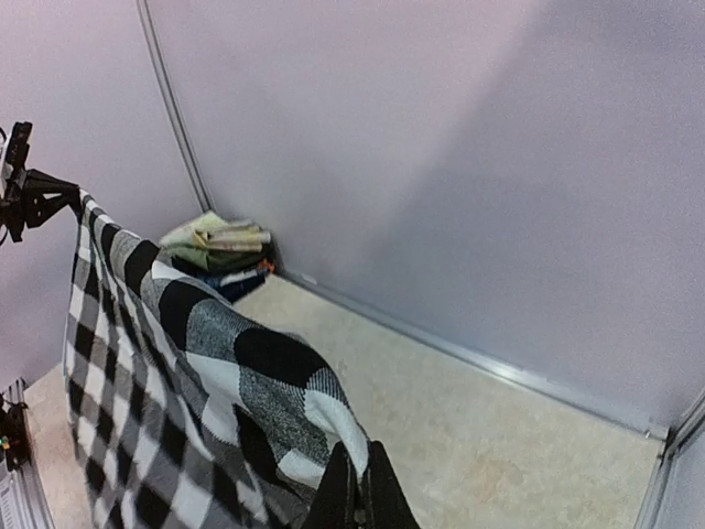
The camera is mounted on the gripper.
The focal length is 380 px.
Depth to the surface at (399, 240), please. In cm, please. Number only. 59.2
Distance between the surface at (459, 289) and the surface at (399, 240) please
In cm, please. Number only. 12.2
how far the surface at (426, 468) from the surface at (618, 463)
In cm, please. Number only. 27.1
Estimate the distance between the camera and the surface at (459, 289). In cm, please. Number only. 55.9
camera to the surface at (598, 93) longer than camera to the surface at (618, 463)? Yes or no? No
